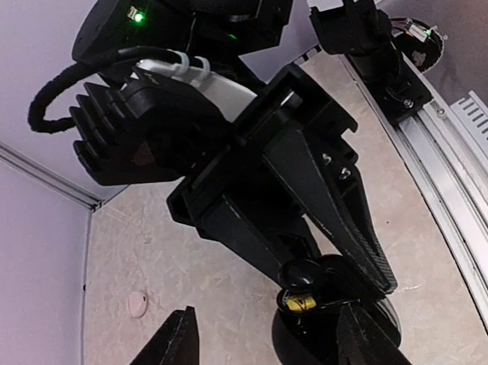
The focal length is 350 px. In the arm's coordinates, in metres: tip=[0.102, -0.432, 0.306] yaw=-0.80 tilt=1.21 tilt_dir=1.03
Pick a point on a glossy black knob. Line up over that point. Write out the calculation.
Glossy black knob: at (300, 276)
Where the gripper would land: (311, 333)
Gap right in the image ≈ -0.001 m
Gap up in the image ≈ 0.022 m
Image right, in the arm's axes = (cos(yaw), sin(yaw)) = (cos(-0.80), sin(-0.80)) = (0.697, -0.717)
Image up, in the arm's axes = (-sin(yaw), cos(yaw)) = (0.717, 0.697)
Move = gap right × image right + gap up × image up = -0.001 × (0.697, -0.717) + 0.022 × (0.717, 0.697) = (0.015, 0.016) m
Goal = tip + move = (0.102, -0.432) + (0.015, 0.016) = (0.117, -0.416) m
Length of the move = √(0.015² + 0.016²) = 0.022 m
Lined up to begin with (within 0.02 m)? 0.022 ≥ 0.02, so no
